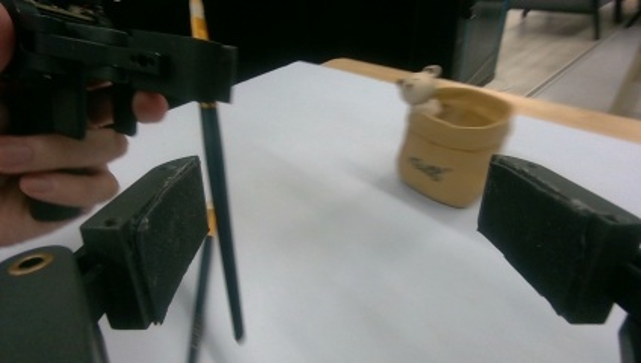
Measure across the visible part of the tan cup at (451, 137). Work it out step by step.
Actual size ~ 9.8 cm
Edge pixels: (426, 196), (473, 89)
Apparent size = sqrt((473 - 426)**2 + (196 - 89)**2) = 117 px
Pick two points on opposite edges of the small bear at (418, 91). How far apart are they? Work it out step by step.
Actual size ~ 2.9 cm
Edge pixels: (418, 73), (420, 113)
Apparent size = sqrt((420 - 418)**2 + (113 - 73)**2) = 40 px
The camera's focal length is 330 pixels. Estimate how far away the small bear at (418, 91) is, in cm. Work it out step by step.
Depth = focal length * actual size / apparent size = 330 * 2.9 / 40 = 23.9 cm
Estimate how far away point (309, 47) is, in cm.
148.1
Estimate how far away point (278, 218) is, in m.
0.29
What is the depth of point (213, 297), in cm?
23.2
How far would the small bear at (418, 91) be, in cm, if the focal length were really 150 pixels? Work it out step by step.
Depth = focal length * actual size / apparent size = 150 * 2.9 / 40 = 10.9 cm
